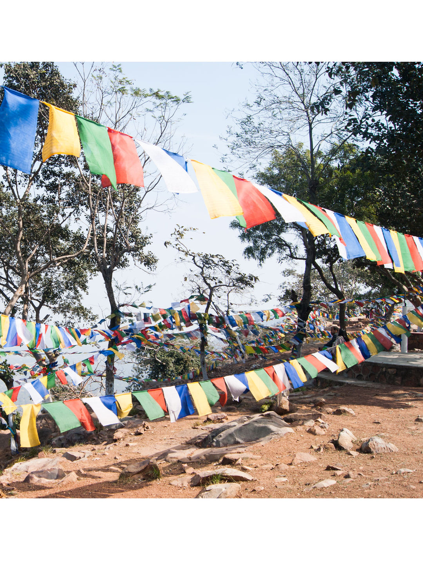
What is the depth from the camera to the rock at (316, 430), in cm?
678.9
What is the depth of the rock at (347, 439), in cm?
602.0
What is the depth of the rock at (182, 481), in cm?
541.4
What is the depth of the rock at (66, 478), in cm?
629.7
